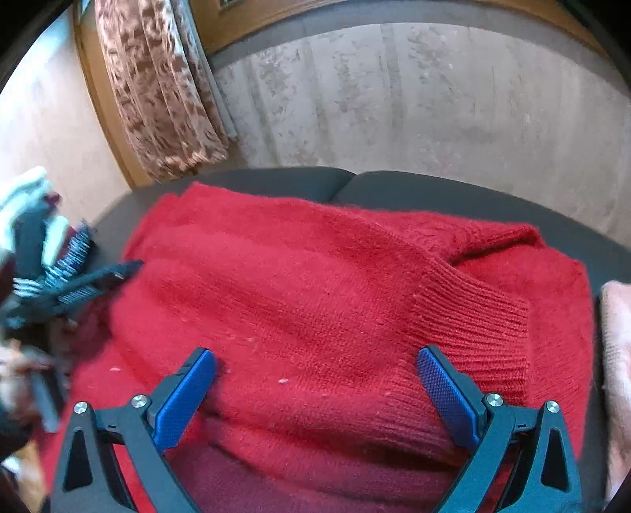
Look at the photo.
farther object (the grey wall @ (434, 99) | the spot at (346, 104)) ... the spot at (346, 104)
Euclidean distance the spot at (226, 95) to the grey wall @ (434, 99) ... 19 inches
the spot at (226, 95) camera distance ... 18 inches
